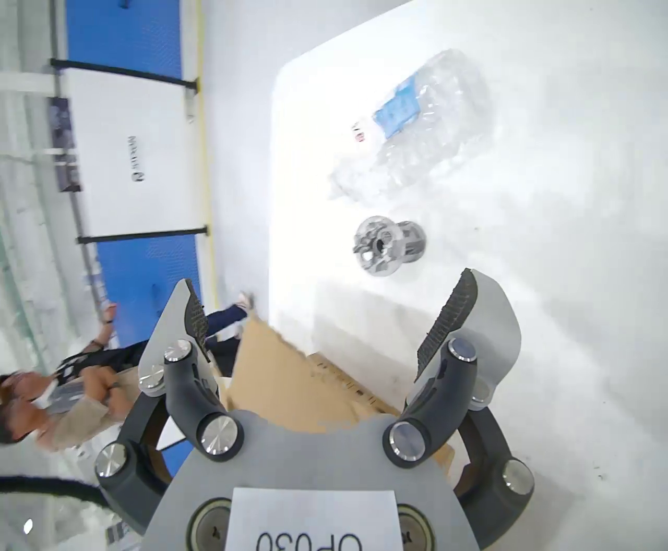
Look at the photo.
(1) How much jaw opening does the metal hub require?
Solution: 5.1 cm
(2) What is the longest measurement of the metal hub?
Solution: 7.3 cm
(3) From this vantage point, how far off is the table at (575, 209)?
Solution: 15.5 cm
